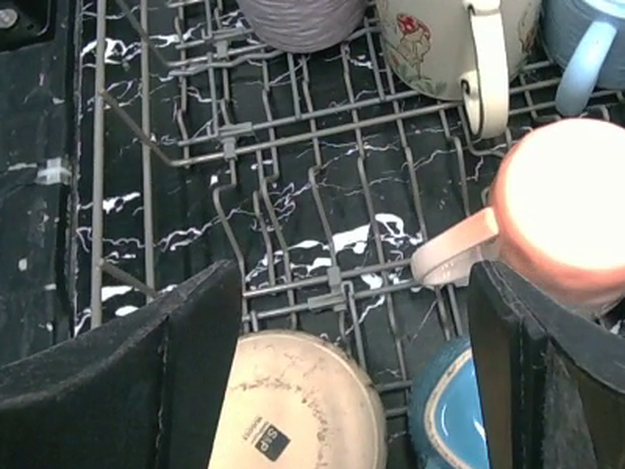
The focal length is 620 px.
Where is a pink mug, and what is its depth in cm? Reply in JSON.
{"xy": [580, 216], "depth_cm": 27.0}
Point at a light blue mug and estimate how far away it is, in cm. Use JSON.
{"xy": [444, 408], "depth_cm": 23.3}
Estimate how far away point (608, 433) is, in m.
0.07
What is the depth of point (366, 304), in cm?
36.8
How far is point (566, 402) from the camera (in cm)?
8.2
